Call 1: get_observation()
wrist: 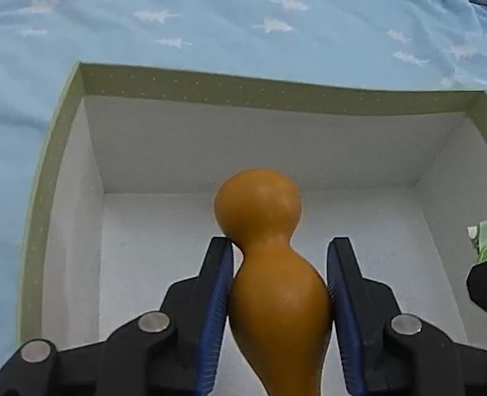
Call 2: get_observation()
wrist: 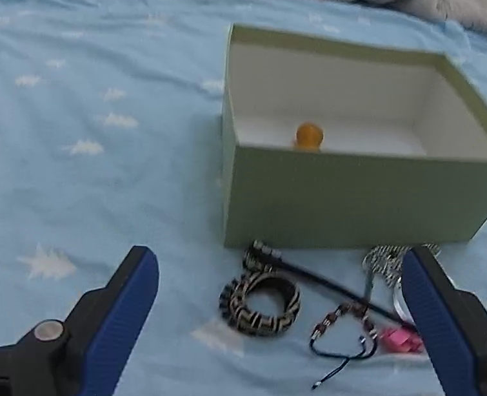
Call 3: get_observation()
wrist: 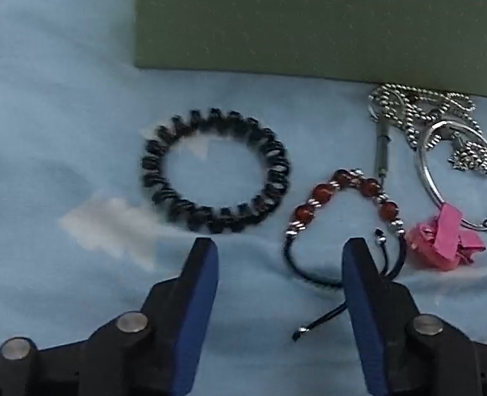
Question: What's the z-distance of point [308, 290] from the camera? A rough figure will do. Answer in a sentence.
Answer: Seen from the camera, point [308, 290] lies at a depth of 0.13 m.

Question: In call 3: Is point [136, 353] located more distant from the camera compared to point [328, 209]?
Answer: no

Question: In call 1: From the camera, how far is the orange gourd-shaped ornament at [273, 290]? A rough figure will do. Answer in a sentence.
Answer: The image puts the orange gourd-shaped ornament at [273, 290] at a depth of 0.10 m.

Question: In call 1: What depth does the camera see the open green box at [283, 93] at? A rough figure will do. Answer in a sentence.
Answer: The camera's distance to the open green box at [283, 93] comes out to 0.19 m.

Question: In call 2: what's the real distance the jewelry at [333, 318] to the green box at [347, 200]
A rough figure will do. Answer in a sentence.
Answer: The distance of the jewelry at [333, 318] from the green box at [347, 200] is about 0.09 m.

